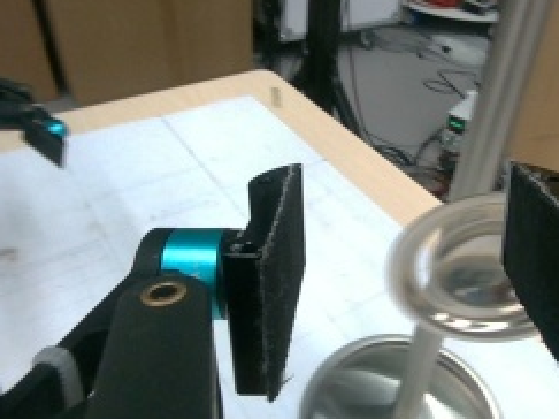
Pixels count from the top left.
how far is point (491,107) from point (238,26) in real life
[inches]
82.8
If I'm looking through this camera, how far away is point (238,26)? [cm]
213.0
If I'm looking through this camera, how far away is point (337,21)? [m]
1.459
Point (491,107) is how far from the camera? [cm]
17.6
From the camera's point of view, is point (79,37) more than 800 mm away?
Yes
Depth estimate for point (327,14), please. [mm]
1429
